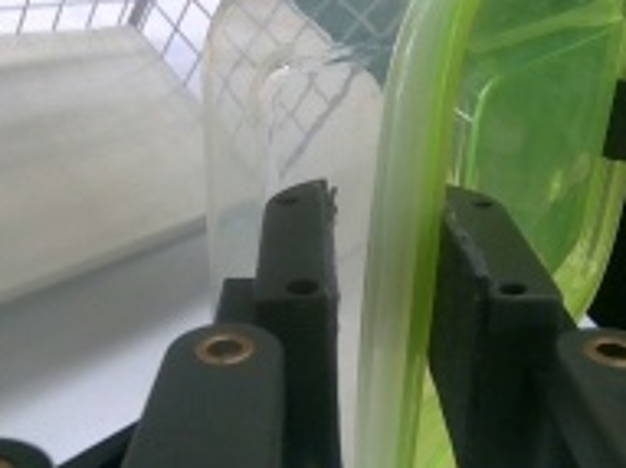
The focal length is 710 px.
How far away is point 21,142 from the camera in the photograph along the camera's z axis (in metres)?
0.38

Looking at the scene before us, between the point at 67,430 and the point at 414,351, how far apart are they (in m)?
0.25

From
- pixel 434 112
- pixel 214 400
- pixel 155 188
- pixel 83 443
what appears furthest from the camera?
pixel 155 188

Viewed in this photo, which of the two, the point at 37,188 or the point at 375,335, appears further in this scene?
the point at 37,188

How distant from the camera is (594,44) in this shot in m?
0.19

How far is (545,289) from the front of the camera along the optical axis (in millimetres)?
83

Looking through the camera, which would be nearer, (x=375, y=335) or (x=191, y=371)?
(x=191, y=371)

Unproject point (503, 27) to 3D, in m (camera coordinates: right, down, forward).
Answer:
(0.045, -0.048, 0.167)

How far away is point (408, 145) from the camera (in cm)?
9.7

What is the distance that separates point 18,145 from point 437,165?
0.33 meters

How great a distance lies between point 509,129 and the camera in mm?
180

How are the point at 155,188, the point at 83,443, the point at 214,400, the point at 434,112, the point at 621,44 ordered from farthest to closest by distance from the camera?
the point at 155,188, the point at 83,443, the point at 621,44, the point at 434,112, the point at 214,400

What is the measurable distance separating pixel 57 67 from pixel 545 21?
328 millimetres

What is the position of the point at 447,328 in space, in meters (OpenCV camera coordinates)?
(0.018, 0.013, 0.095)

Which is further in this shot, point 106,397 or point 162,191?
point 162,191

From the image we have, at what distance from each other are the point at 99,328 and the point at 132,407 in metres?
0.04

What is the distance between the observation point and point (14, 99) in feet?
1.29

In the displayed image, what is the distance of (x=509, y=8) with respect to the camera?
16.6cm

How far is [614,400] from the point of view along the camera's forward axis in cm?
6.8

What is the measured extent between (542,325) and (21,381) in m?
0.28

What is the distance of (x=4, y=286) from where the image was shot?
1.048 ft

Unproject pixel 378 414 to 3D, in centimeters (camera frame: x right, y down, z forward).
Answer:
(1.0, 2.7, 10.5)

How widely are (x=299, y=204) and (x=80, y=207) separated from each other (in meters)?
0.28
